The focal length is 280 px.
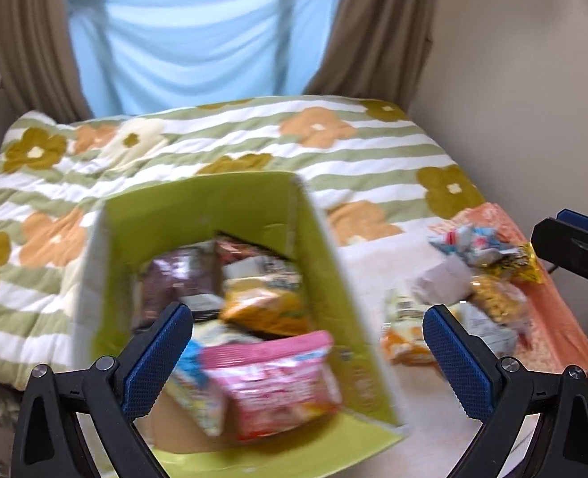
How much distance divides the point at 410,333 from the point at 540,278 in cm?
32.7

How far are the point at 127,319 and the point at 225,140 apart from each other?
2.709 ft

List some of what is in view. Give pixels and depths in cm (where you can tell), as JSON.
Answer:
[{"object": "orange cloth", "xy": [546, 312]}, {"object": "open green cardboard box", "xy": [202, 204], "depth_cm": 35.2}, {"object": "pink packet", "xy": [273, 383], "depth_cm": 22.9}, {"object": "green-striped flower quilt", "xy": [264, 142], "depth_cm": 98.1}]

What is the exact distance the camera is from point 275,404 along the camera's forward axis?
220 millimetres

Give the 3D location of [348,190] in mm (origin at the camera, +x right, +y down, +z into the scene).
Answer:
(169, -153, 844)

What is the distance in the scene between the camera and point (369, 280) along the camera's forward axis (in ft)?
1.362

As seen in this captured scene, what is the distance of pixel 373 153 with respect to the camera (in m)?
0.986

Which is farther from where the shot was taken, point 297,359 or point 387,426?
point 297,359

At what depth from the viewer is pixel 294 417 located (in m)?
0.221

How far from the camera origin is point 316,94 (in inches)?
53.83

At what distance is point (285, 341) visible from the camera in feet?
0.865

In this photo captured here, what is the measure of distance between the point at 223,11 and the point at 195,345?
1.432 m

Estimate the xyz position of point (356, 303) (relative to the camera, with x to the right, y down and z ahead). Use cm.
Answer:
(5.7, 6.0, 24.2)

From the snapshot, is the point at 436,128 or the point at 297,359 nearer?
the point at 297,359

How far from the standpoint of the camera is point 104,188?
31.34 inches

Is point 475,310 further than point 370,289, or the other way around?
point 370,289

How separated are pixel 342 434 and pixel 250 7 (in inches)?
61.45

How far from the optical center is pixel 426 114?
127.0 centimetres
